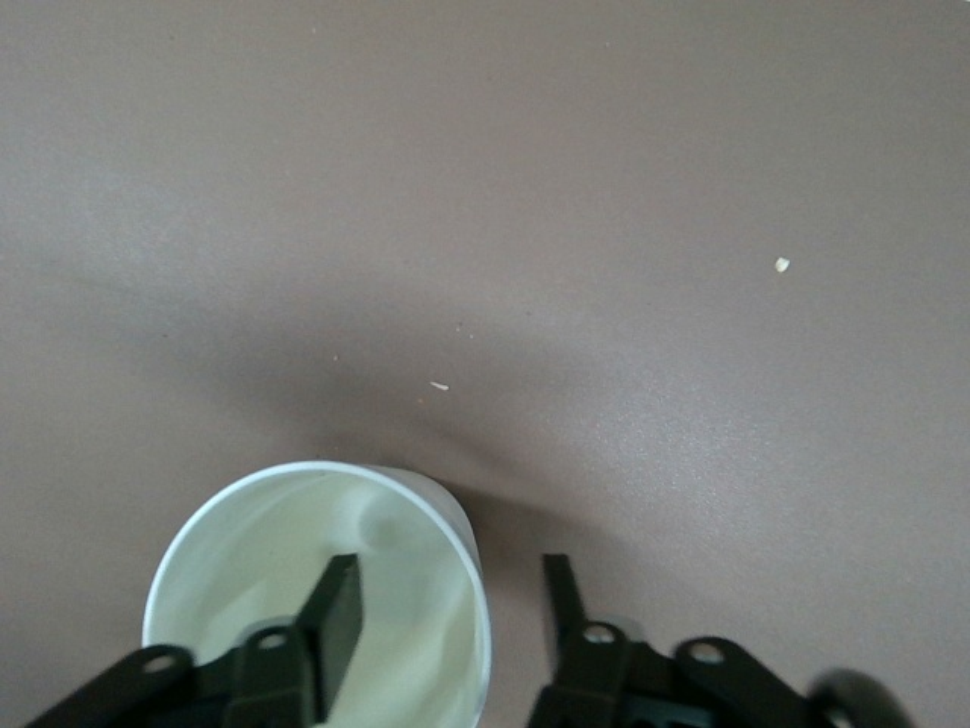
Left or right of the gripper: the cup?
With respect to the fingers, the cup is located on the left.
